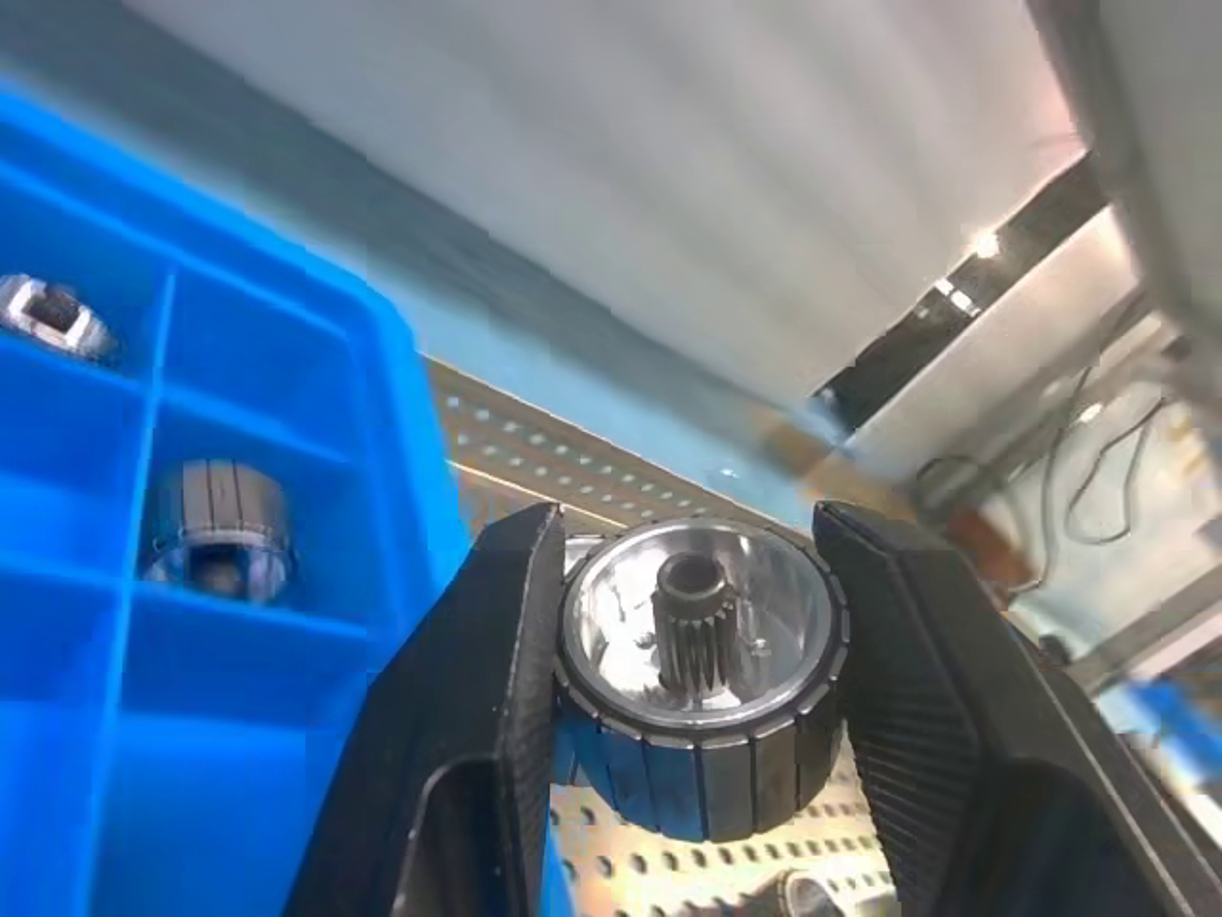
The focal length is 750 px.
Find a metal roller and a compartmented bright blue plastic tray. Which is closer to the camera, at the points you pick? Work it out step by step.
Metal roller: pixel (701, 625), depth ~ 8.4 cm
Compartmented bright blue plastic tray: pixel (176, 721), depth ~ 14.7 cm
Comparison: 8.4 < 14.7
Closer: metal roller
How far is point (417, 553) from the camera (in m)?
0.17
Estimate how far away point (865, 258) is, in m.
0.75
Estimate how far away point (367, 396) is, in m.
0.21
